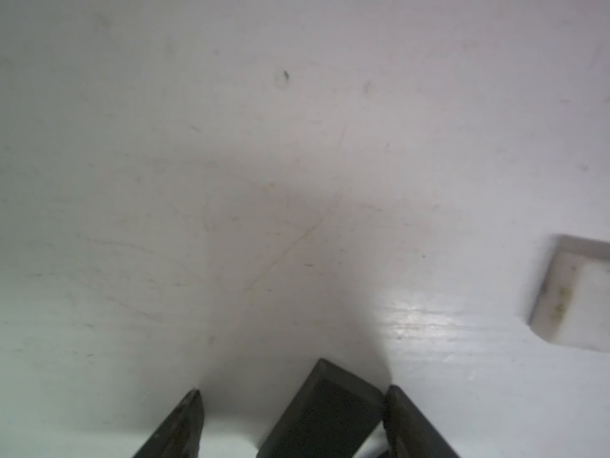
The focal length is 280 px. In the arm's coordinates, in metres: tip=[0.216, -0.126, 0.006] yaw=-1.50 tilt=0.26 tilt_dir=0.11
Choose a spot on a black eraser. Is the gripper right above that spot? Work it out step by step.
Black eraser: pixel (331, 417)
Where the gripper would land: (295, 402)
Offset right in the picture ≈ 0.011 m
Offset up in the picture ≈ 0.000 m
Picture right, in the arm's axes = (cos(yaw), sin(yaw)) = (cos(-1.50), sin(-1.50)) = (0.071, -0.997)
Picture up, in the arm's axes = (-sin(yaw), cos(yaw)) = (0.997, 0.071)
Move = offset right * picture right + offset up * picture up = 0.011 * (0.071, -0.997) + 0.000 * (0.997, 0.071) = (0.001, -0.011) m
Target = tip + move = (0.216, -0.126) + (0.001, -0.011) = (0.217, -0.137) m
Length of the move = sqrt(0.001^2 + (-0.011)^2) = 0.011 m
Lined up (within 0.02 m)? 0.011 < 0.02, so yes
